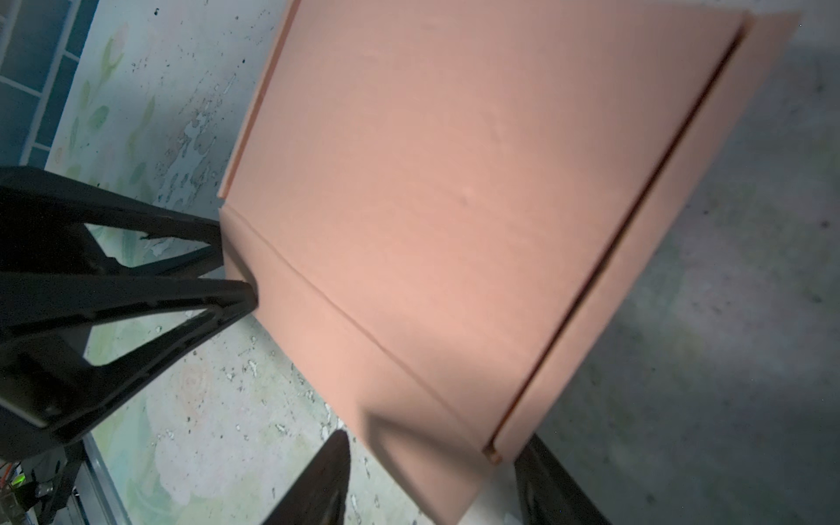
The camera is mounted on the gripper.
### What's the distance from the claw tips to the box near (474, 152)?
0.083 m

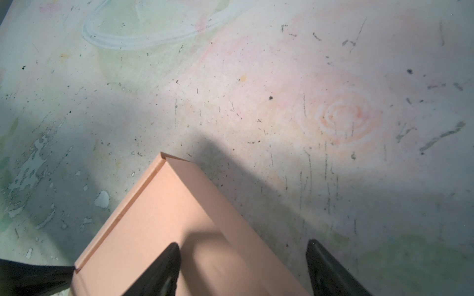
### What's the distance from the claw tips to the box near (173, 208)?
0.045 m

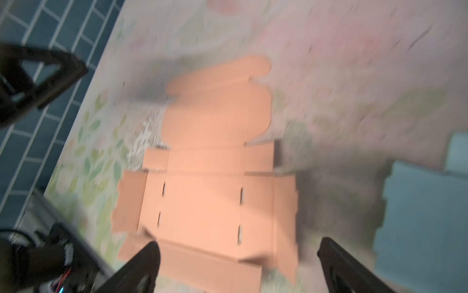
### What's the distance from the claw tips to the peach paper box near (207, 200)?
0.157 m

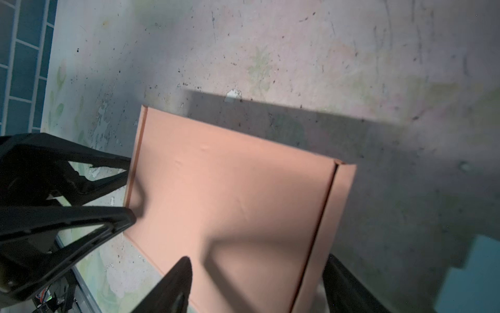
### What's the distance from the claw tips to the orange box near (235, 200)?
0.034 m

